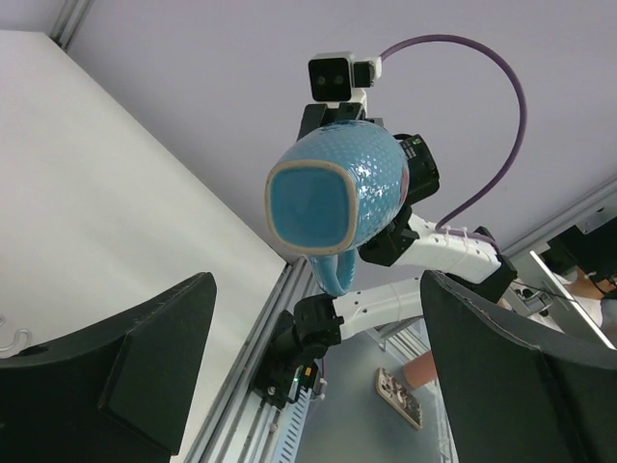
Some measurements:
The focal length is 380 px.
**Side offset from my fingertips to the grey-blue mug in centimetres?**
right: 1.0cm

